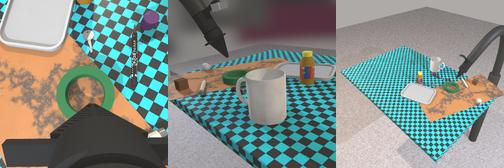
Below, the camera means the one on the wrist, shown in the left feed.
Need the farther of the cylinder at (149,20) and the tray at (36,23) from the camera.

the tray

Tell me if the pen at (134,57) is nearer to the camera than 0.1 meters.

no

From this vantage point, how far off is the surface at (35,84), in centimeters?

25.5 centimeters

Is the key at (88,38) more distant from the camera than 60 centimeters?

no

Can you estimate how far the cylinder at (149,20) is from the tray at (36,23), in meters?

0.255 meters

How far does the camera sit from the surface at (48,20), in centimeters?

27.9 centimeters

